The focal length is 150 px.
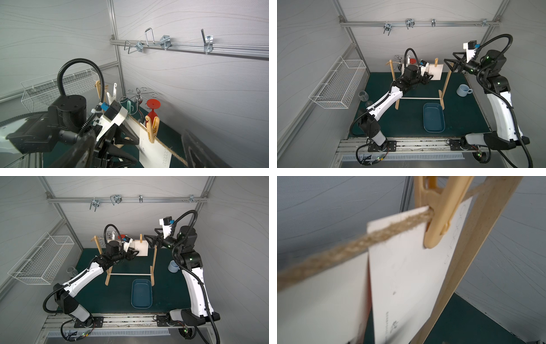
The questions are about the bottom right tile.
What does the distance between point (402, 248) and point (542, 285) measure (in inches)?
24.42

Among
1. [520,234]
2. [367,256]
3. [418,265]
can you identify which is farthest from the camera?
[520,234]

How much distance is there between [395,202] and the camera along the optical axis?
652mm

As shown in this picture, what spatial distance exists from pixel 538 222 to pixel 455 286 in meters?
0.447

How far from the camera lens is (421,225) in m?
0.079

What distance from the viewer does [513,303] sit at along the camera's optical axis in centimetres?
58.4

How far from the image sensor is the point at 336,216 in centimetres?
45.1

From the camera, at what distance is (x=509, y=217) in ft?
1.638

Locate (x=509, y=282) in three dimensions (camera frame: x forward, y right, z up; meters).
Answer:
(0.565, 0.364, -0.080)

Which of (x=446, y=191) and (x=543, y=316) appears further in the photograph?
(x=543, y=316)

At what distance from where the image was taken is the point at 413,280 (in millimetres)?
98

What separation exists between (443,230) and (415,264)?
0.081 feet

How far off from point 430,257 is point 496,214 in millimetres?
65

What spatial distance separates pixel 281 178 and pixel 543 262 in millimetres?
730

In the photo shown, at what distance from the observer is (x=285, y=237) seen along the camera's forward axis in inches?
14.08

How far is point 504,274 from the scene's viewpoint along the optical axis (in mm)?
566

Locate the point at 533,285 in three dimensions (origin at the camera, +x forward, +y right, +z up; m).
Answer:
(0.524, 0.415, -0.085)

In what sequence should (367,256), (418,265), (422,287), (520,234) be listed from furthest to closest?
(520,234) → (422,287) → (418,265) → (367,256)

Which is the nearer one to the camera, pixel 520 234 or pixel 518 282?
pixel 520 234

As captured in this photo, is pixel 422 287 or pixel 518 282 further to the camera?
pixel 518 282

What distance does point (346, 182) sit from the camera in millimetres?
424

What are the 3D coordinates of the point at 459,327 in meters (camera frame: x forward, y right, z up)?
(0.527, 0.174, -0.231)

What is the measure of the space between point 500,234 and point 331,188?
547 millimetres
